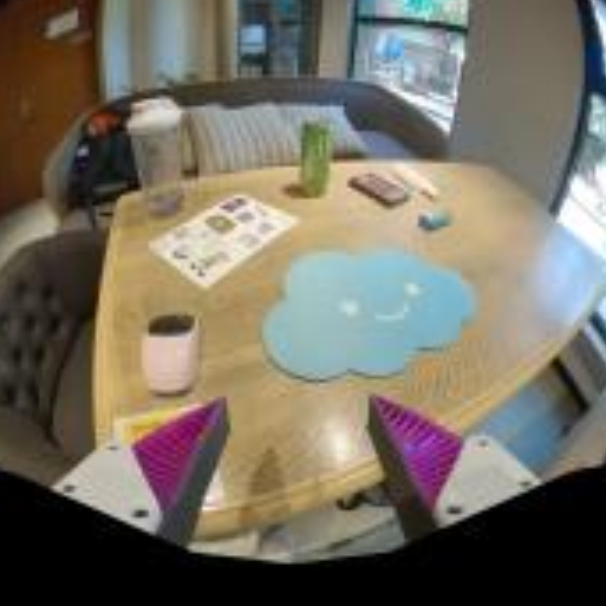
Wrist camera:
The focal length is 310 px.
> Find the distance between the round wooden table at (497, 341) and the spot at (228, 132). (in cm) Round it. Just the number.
124
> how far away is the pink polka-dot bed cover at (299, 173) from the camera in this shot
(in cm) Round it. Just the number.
Not in view.
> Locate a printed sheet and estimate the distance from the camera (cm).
(221, 239), 47cm
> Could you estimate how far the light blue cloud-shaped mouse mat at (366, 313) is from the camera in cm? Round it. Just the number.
39
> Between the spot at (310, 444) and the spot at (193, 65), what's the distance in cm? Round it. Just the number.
304
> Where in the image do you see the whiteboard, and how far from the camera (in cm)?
No whiteboard visible.
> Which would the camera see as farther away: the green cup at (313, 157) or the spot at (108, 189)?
spot at (108, 189)
